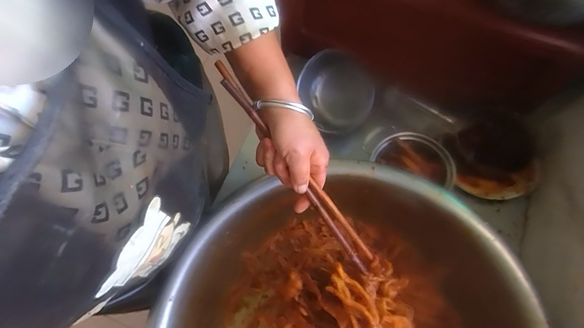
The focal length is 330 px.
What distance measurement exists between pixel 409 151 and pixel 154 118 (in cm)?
53.3

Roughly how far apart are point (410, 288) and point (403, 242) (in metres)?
0.085

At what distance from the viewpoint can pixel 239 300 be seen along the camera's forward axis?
2.059 ft

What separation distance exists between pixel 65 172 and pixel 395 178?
0.466 meters

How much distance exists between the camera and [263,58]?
0.349m

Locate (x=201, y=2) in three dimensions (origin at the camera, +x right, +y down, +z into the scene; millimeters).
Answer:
(-90, -162, 326)

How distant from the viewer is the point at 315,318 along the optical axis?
0.442 meters

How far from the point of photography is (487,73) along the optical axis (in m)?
0.654

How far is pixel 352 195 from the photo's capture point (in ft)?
1.830

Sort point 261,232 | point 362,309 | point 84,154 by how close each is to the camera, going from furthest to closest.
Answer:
point 261,232 > point 362,309 > point 84,154

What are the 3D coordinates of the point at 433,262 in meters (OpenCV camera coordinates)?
(0.234, 0.162, 0.538)

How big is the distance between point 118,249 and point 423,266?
49.1 centimetres

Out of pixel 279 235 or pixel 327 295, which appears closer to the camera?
pixel 327 295

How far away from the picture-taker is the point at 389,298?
16.30 inches

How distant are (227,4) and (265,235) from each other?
0.434 m

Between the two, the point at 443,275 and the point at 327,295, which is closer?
the point at 327,295

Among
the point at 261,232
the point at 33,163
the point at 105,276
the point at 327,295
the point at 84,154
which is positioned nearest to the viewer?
the point at 33,163

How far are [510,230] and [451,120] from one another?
406 mm

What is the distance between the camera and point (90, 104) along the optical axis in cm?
17.8

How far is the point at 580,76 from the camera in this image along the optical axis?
1.907 ft

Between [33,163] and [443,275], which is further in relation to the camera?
[443,275]

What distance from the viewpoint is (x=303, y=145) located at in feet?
1.159

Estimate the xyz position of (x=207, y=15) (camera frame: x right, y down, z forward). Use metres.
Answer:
(-0.086, -0.152, 0.333)
